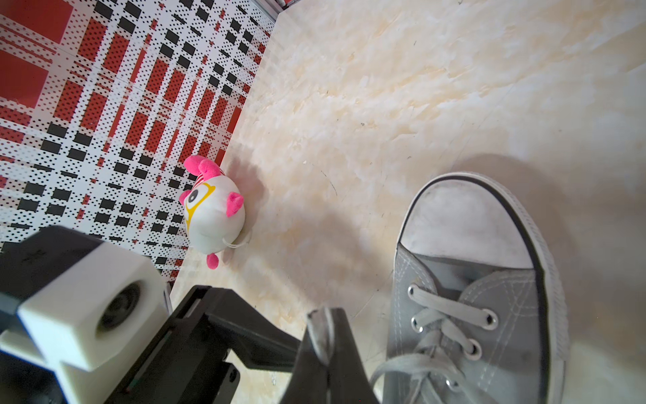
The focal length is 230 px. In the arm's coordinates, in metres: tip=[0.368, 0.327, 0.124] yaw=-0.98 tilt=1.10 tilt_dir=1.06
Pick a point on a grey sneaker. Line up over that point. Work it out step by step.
Grey sneaker: at (478, 344)
Going straight down, the gripper lands at: (400, 325)
Error right in the image ≈ 0.041 m
Error up in the image ≈ -0.007 m
Image right, in the arm's axes = (cos(yaw), sin(yaw)) = (cos(-0.98), sin(-0.98)) = (0.557, -0.830)
Image up, in the arm's axes = (-sin(yaw), cos(yaw)) = (0.830, 0.557)
Move = error right × image right + error up × image up = 0.041 × (0.557, -0.830) + (-0.007) × (0.830, 0.557) = (0.017, -0.038) m
Goal = tip + move = (0.368, 0.327) + (0.017, -0.038) = (0.385, 0.289) m
Distance to move = √(0.017² + (-0.038)²) = 0.042 m
Lined up before moving (within 0.02 m)? 0.042 ≥ 0.02, so no
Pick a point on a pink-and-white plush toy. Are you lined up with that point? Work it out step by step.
Pink-and-white plush toy: at (214, 201)
Going straight down, the gripper lands at: (400, 325)
Error right in the image ≈ -0.266 m
Error up in the image ≈ 0.153 m
Image right, in the arm's axes = (cos(yaw), sin(yaw)) = (cos(-0.98), sin(-0.98)) = (0.557, -0.830)
Image up, in the arm's axes = (-sin(yaw), cos(yaw)) = (0.830, 0.557)
Move = error right × image right + error up × image up = -0.266 × (0.557, -0.830) + 0.153 × (0.830, 0.557) = (-0.021, 0.306) m
Goal = tip + move = (0.368, 0.327) + (-0.021, 0.306) = (0.347, 0.633) m
Distance to move = √((-0.021)² + 0.306²) = 0.307 m
Lined up (within 0.02 m)? 0.307 ≥ 0.02, so no
